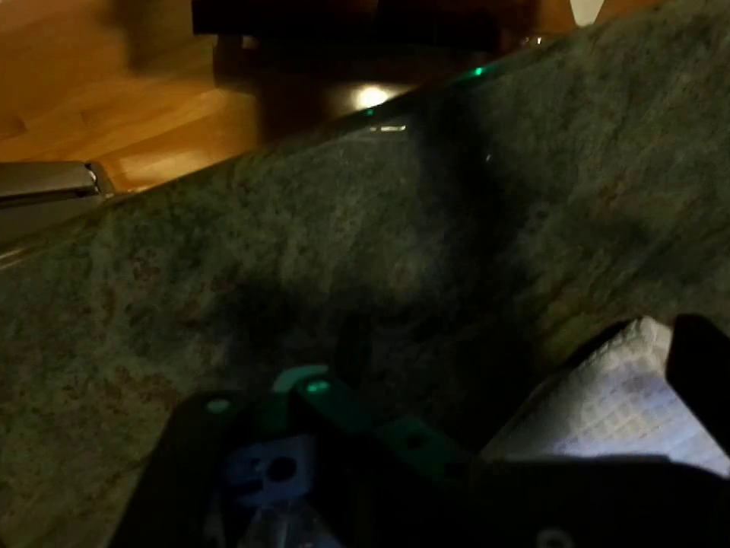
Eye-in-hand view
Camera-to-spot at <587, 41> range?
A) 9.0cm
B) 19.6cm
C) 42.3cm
C)
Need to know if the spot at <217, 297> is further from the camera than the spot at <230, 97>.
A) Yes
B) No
B)
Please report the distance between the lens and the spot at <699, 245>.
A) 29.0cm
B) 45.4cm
B)
